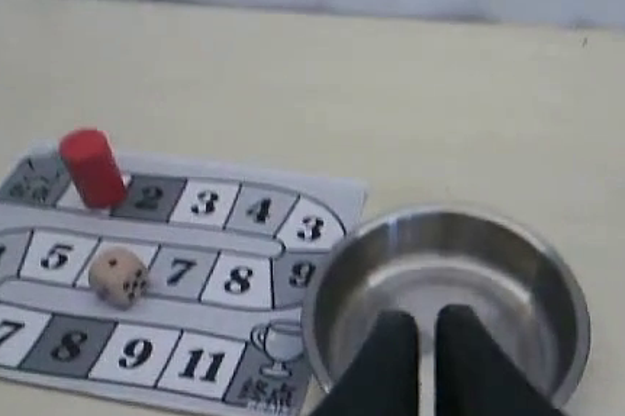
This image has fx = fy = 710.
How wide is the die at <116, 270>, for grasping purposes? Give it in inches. approx. 1.5 in
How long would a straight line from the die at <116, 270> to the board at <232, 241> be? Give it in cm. approx. 8.7 cm
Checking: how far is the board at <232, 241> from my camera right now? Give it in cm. approx. 54.2 cm
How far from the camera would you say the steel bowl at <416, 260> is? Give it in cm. approx. 52.3 cm
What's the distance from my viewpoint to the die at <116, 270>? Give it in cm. approx. 48.7 cm
